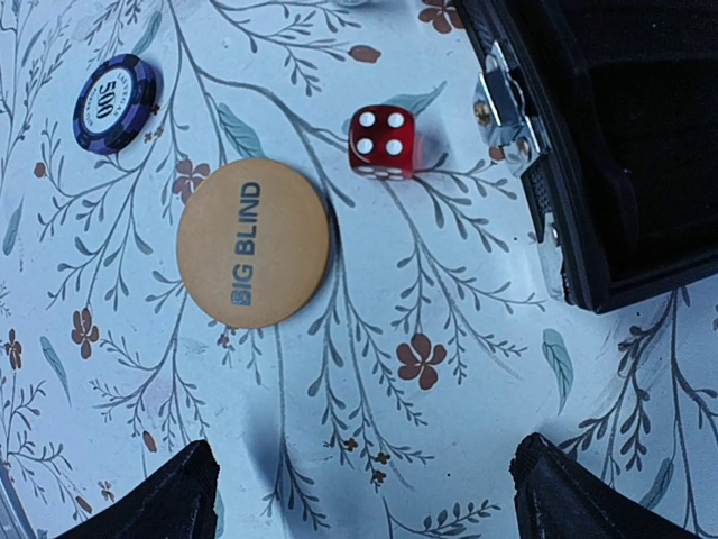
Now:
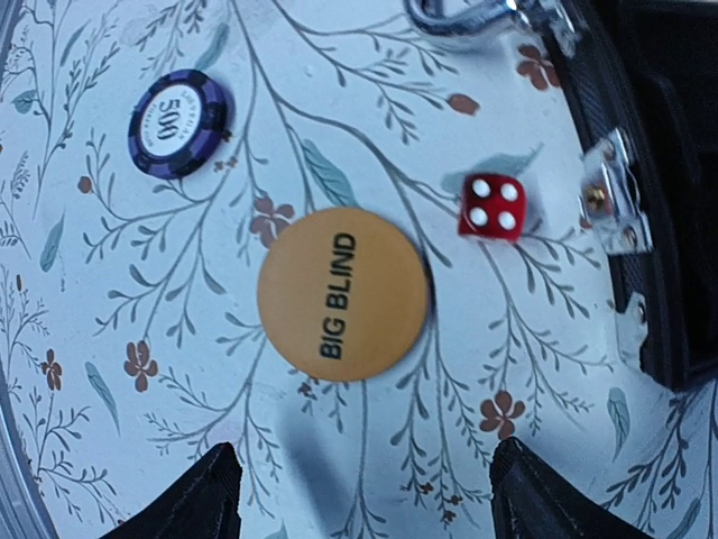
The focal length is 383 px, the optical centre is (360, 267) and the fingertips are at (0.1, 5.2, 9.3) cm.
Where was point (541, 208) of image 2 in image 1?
[446, 142]
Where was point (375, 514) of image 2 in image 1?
[302, 475]
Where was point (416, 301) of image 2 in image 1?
[319, 241]
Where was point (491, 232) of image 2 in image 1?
[380, 162]
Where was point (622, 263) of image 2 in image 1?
[534, 187]
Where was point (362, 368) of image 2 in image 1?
[271, 313]
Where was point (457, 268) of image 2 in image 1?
[360, 208]
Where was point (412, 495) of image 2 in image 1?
[336, 453]
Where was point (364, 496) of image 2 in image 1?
[288, 455]
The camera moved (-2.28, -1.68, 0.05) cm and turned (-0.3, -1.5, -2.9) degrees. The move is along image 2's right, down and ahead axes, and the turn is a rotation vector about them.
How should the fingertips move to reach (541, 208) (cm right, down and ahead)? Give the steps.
In image 1: (446, 142)
Lens distortion: too large to triangulate
Depth ≈ 9.8 cm
Right of the camera ≈ 5.0 cm
Down from the camera ≈ -1.6 cm
From the fingertips = (right, down, depth) - fingertips = (5.0, -1.6, 9.8) - (0.1, 5.2, 9.3) = (4.9, -6.8, 0.5) cm
Between the fingers? no
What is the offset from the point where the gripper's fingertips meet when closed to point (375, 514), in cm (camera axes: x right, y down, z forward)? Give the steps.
In image 1: (302, 475)
Lens distortion: too large to triangulate
Depth ≈ 10.5 cm
Right of the camera ≈ 0.5 cm
Down from the camera ≈ 7.9 cm
From the fingertips = (right, down, depth) - fingertips = (0.5, 7.9, 10.5) - (0.1, 5.2, 9.3) = (0.4, 2.7, 1.2) cm
Between the fingers? no
